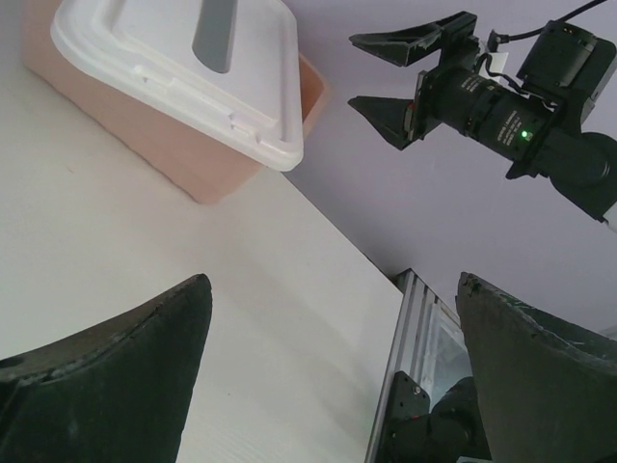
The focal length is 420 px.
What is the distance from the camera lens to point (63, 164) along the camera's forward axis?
16.38 inches

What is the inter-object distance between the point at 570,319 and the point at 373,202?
40.9 centimetres

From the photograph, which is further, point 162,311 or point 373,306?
point 373,306

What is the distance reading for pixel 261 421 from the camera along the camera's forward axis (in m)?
0.415

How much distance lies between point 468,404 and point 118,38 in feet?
1.512

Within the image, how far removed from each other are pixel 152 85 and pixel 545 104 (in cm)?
32.7

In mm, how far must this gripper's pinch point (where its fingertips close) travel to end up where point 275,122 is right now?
274

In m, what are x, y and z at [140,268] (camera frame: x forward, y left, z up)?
(0.413, 0.162, -0.036)

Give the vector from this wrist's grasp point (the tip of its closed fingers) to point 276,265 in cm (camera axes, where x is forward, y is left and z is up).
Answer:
(38.4, 4.9, -2.5)

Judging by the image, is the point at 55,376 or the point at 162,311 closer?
the point at 55,376

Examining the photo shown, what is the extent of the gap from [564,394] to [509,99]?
35.2cm

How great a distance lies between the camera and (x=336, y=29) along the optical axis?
55.7 cm

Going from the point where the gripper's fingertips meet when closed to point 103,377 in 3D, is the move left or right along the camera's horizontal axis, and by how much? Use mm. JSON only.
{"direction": "left", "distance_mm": 49}

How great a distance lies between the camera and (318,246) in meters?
0.608

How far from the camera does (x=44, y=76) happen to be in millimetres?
442

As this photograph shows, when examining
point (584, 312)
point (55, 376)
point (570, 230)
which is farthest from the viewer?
point (584, 312)

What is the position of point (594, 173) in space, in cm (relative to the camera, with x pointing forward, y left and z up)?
(31.6, -23.1, 4.7)

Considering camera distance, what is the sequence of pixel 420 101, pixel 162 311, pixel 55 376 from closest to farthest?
pixel 55 376, pixel 162 311, pixel 420 101

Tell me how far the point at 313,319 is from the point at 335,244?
14.7 centimetres

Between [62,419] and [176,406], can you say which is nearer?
[62,419]

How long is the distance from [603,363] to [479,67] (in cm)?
42.8

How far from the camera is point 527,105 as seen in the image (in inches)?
13.98

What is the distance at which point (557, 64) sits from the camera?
33.2 centimetres

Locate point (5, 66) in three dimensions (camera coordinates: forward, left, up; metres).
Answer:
(0.430, 0.299, 0.164)

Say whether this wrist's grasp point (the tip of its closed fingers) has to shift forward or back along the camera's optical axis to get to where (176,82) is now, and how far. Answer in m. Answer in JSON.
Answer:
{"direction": "forward", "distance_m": 0.180}

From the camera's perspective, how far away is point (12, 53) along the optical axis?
44.2 centimetres

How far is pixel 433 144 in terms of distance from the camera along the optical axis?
60.2 centimetres
